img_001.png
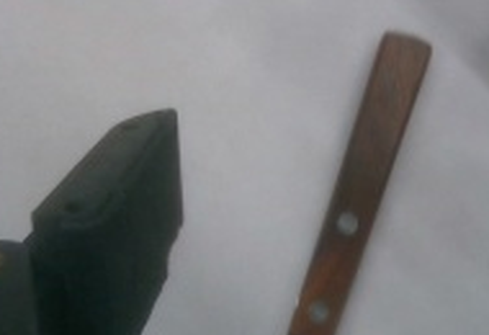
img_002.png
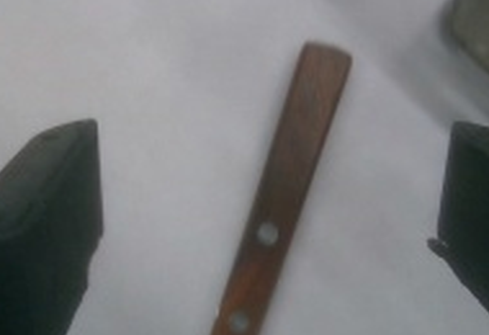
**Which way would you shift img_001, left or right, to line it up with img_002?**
left

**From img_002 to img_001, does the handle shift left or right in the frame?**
right

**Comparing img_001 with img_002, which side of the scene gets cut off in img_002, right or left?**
left

